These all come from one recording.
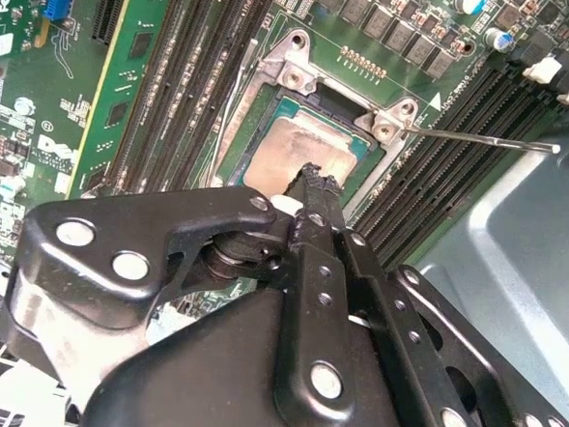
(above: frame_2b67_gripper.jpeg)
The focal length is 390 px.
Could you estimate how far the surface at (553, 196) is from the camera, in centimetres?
about 16.5 centimeters
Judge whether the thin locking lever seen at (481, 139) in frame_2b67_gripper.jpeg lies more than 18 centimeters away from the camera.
no
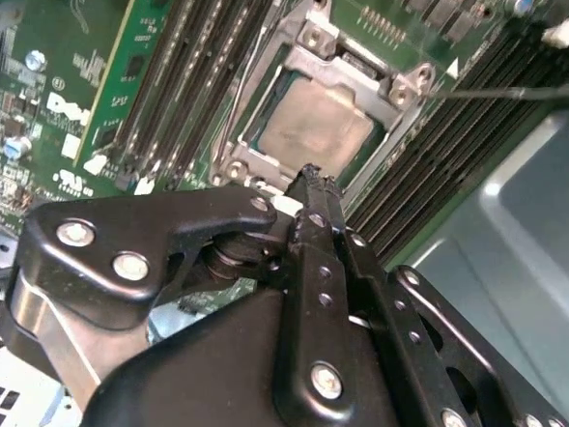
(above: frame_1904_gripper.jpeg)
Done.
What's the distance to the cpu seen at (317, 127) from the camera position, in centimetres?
about 17.4 centimeters
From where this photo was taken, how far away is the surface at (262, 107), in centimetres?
about 17.5 centimeters
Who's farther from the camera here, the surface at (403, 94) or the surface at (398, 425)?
the surface at (403, 94)
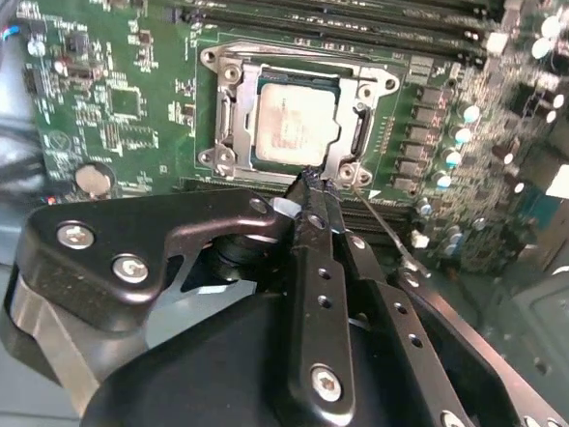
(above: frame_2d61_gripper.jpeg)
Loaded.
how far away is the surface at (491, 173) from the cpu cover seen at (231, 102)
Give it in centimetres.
about 15.7 centimeters
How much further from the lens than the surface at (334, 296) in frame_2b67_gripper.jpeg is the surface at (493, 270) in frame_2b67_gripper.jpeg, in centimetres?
about 8.9 centimeters
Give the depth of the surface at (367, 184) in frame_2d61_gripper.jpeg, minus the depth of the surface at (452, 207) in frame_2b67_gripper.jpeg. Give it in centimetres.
3.6 centimeters
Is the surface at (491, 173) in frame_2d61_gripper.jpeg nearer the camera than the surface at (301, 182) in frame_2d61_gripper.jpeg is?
no
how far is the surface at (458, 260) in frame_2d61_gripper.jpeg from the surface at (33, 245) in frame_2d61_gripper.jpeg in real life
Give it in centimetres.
about 25.7 centimeters
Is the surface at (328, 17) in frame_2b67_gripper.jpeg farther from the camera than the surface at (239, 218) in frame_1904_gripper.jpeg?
yes
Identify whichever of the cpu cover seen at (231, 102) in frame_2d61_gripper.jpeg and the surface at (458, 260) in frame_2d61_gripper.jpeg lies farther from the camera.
the surface at (458, 260) in frame_2d61_gripper.jpeg
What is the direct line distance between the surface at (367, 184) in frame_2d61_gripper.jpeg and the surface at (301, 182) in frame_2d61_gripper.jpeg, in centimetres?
about 9.0 centimeters
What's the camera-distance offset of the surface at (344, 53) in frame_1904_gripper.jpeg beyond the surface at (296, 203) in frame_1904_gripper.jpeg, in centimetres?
about 2.5 centimeters
